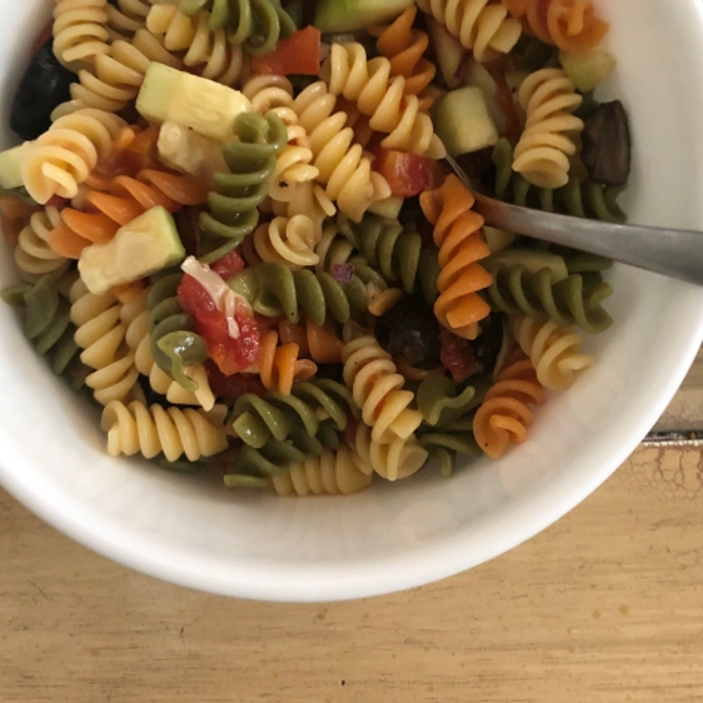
| true distance the rotini pasta spiral at pixel x=459, y=257 to the black olive slice at pixel x=39, y=92 | 10cm. |
| the fork handle at pixel x=648, y=248 depth estimate | 27cm. |
| estimated depth of the diced tomato piece at pixel x=218, y=328 | 29cm. |
| the fork handle at pixel x=648, y=248 to the cucumber chunk at pixel x=361, y=5 straight line | 8cm. |
| the diced tomato piece at pixel x=218, y=328 to the plain yellow rotini at pixel x=338, y=154 straight line | 5cm. |
| camera range to the cucumber chunk at pixel x=361, y=5 | 29cm. |
| estimated depth of the rotini pasta spiral at pixel x=459, y=257 | 29cm. |
